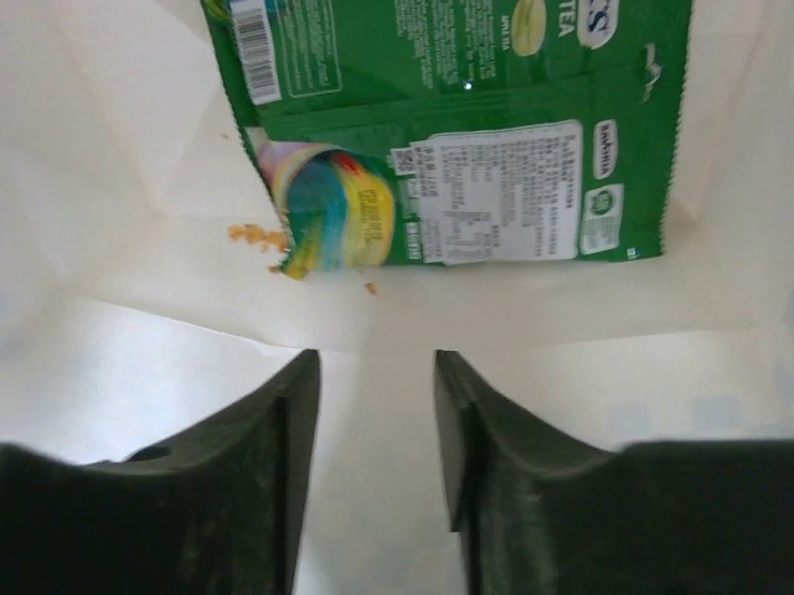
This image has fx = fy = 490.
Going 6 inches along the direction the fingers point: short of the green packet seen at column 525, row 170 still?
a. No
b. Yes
a. No
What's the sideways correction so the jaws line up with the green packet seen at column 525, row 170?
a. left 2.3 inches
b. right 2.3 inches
b. right 2.3 inches
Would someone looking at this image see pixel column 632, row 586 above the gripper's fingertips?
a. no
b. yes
a. no
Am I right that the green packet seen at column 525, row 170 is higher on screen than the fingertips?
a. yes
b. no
a. yes
